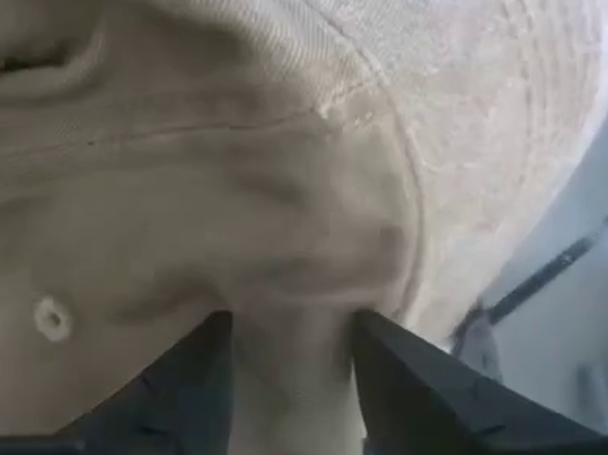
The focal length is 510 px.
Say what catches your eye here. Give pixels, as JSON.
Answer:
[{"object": "beige hat", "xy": [222, 165]}]

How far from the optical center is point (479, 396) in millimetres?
71

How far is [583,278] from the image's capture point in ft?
6.569

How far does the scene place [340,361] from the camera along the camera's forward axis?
0.105m

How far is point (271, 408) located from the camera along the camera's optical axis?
0.344ft

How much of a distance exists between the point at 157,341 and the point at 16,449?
0.076 m

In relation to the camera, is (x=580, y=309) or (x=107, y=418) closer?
(x=107, y=418)

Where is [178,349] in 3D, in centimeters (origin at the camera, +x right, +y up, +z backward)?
(-2.1, -2.0, -8.1)

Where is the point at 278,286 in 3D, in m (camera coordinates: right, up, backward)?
(-0.005, -0.012, -0.100)

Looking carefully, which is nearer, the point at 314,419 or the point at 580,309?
the point at 314,419

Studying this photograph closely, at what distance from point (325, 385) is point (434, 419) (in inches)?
1.39

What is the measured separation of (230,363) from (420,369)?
0.032 meters

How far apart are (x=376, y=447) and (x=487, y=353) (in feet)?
0.998

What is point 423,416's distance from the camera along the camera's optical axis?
0.247 ft

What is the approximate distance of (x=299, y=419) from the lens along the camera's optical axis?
0.343 ft

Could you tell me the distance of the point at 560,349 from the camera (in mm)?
1927

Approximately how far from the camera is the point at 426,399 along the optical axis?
2.93 inches
